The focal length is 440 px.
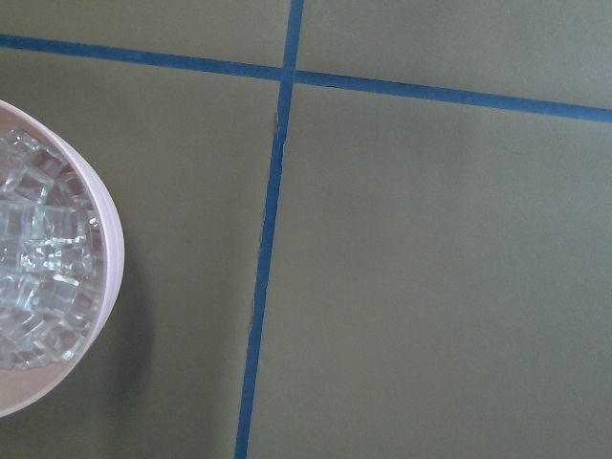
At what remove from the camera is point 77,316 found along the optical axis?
0.296 metres

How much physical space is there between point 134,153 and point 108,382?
18.6cm

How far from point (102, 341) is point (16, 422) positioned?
9.9 centimetres

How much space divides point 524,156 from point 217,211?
0.246 m

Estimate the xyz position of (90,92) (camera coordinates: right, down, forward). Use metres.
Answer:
(-0.170, -0.106, 0.346)

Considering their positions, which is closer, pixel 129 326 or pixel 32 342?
pixel 32 342

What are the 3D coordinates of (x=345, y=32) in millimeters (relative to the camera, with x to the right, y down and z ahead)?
(30, -152, 343)

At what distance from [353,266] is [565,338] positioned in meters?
0.182

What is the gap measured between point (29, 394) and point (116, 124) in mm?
200

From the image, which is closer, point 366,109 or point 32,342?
point 32,342

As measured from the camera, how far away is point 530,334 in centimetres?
35.7

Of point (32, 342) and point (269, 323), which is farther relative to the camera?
point (269, 323)

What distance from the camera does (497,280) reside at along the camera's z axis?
0.354 m

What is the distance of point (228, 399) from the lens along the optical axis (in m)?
0.359

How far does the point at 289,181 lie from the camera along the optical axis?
1.148ft

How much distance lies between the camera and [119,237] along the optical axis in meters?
0.295

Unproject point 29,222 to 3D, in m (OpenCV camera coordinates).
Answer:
(-0.184, -0.004, 0.292)

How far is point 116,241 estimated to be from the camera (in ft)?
0.937

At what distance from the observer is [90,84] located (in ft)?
1.133

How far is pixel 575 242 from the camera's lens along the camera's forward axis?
35.3cm

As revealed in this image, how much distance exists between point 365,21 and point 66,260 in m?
0.279
